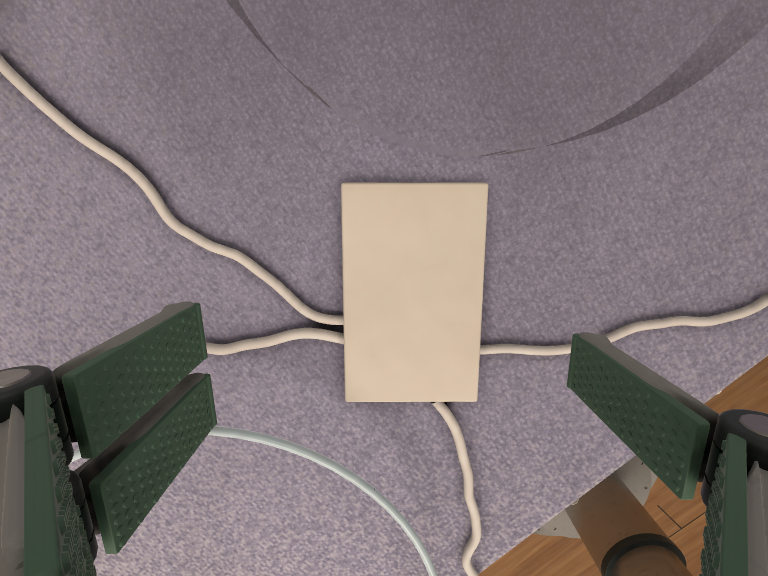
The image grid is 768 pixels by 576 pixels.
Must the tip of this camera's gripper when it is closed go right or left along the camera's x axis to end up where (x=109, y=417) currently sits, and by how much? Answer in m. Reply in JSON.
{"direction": "left", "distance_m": 0.083}

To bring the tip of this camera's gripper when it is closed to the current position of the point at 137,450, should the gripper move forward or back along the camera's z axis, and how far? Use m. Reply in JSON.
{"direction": "back", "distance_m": 0.048}

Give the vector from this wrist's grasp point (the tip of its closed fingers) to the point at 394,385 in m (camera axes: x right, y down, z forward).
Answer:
(0.005, 0.038, 0.108)

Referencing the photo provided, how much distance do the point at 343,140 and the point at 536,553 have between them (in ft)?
4.86

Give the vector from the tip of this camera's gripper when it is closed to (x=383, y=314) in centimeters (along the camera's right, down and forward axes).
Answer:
(-0.3, -1.5, 9.8)

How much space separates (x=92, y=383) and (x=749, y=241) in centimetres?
38.1

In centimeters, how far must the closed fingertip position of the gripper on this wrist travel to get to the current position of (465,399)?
13.5

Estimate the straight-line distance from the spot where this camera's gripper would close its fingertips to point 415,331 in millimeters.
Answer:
103

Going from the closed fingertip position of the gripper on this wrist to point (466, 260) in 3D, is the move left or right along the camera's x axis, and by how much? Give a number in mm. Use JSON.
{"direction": "right", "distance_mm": 55}

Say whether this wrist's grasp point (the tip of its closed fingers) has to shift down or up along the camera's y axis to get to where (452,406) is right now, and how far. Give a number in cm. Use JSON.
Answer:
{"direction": "down", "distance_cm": 6.0}

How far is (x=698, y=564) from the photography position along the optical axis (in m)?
1.25

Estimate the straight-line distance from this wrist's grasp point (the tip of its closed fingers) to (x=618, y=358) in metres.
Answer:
0.09

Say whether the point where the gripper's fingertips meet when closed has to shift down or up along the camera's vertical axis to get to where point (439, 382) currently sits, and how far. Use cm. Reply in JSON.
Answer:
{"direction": "down", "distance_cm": 3.6}

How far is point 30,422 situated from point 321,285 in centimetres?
20.1

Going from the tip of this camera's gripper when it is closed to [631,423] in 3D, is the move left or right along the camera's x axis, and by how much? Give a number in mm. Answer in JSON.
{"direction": "right", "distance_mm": 83}

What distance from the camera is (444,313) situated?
271mm

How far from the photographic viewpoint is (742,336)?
0.28m

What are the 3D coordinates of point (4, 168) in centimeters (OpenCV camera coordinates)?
(-25.8, -8.1, 25.7)

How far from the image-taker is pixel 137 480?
12.4cm

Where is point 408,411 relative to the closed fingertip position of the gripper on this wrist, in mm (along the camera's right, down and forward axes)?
(17, 64, 129)
